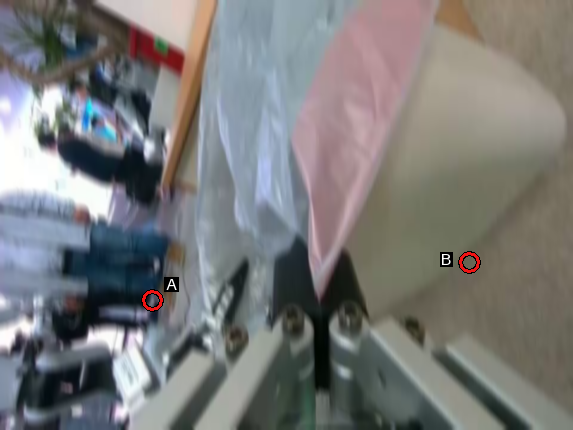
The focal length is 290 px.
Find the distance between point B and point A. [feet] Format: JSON {"result_ft": 7.9}
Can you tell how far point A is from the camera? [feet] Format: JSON {"result_ft": 7.7}
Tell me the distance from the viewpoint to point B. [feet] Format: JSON {"result_ft": 1.5}
